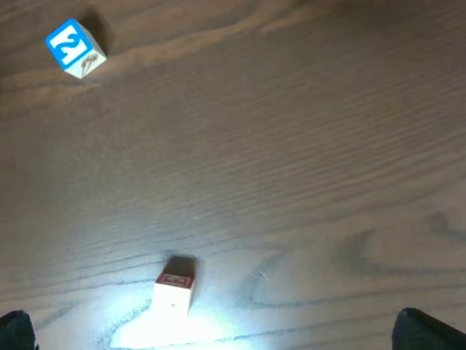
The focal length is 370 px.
Question: If the picture were mirrored horizontally, on which side of the cube located at (174, 285) would the block located at (71, 43) show up, left or right?
[A] left [B] right
Answer: B

Question: Should I advise someone starting from the block located at (71, 43) to search to the left in the image for the cube located at (174, 285)?
[A] no [B] yes
Answer: A

